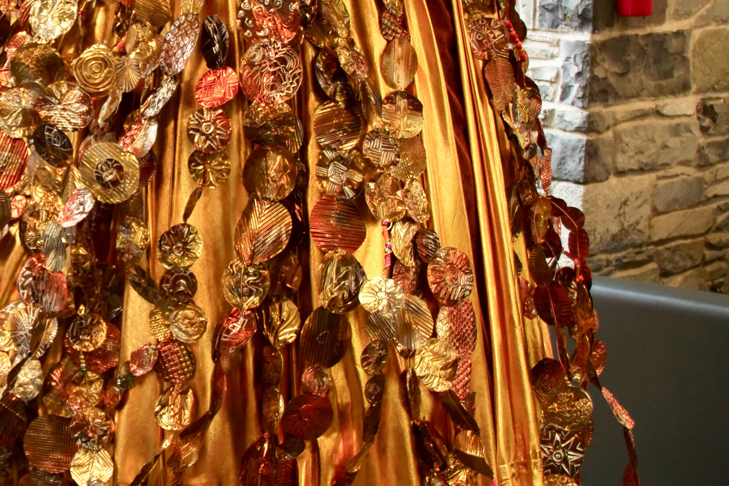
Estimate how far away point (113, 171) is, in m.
3.653
